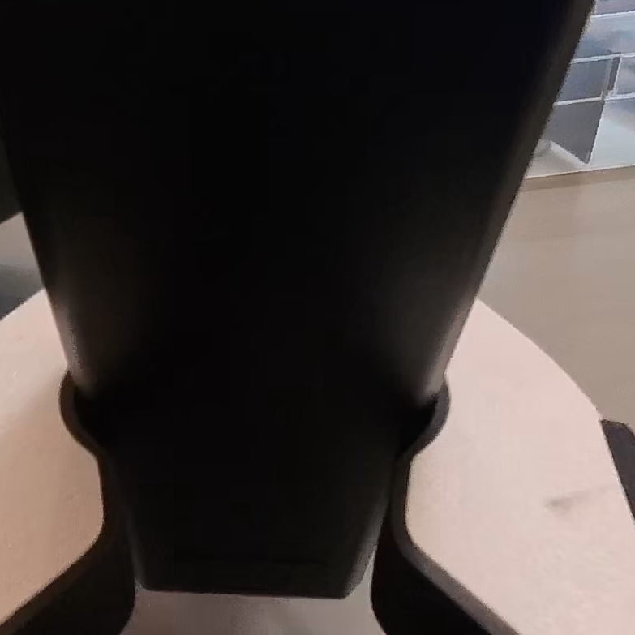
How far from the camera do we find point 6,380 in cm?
9.1

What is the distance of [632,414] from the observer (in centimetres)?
26.3

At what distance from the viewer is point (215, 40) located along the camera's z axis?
5.1 centimetres

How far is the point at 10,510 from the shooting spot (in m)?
0.07

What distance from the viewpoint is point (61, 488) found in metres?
0.08

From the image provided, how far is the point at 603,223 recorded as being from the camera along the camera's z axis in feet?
1.32
